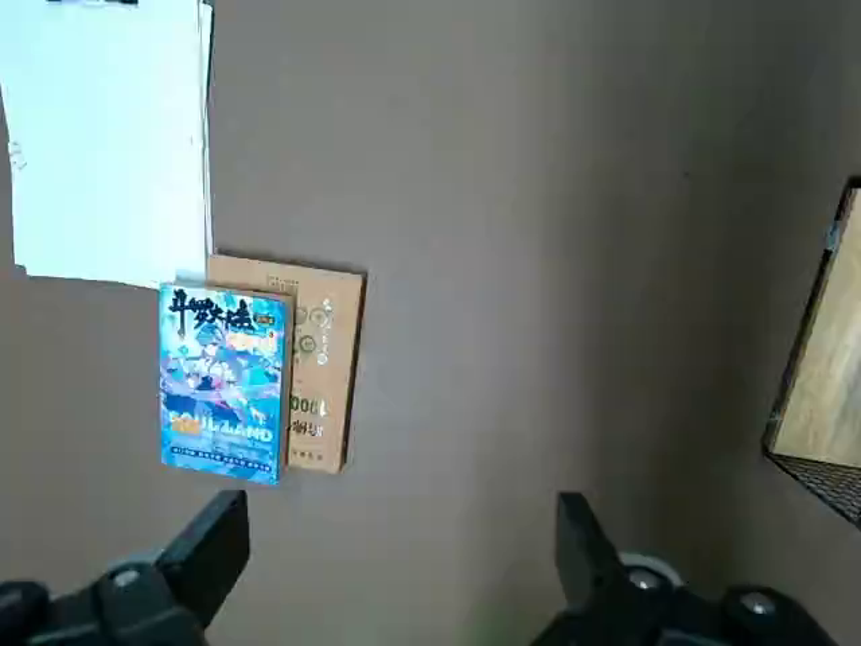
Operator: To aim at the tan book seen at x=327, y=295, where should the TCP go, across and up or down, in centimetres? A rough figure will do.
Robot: 11 left, then 4 up
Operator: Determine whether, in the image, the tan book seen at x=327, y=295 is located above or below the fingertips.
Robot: above
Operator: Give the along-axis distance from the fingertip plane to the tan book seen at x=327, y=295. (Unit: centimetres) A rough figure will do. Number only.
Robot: 41
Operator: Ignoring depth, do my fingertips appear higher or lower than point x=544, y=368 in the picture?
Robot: lower
